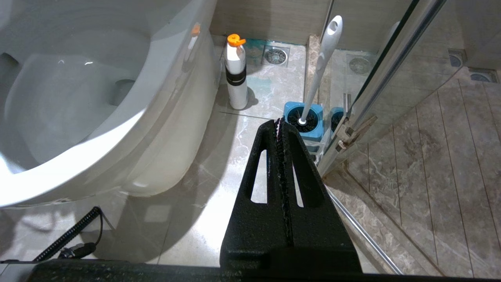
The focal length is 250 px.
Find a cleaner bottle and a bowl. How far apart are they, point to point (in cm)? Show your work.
Cleaner bottle: pixel (236, 74), depth ~ 68.7 cm
Bowl: pixel (78, 98), depth ~ 55.3 cm
Difference across the image ~ 35.8 cm
Depth difference = 68.7 - 55.3 = 13.4 cm
Distance = sqrt(difference across the image**2 + depth difference**2) = sqrt(35.8**2 + 13.4**2) = 38.2 cm
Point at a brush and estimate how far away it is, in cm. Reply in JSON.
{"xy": [321, 66], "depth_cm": 45.9}
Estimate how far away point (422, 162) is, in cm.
73.0
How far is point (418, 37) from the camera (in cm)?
26.0
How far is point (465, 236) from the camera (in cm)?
64.5
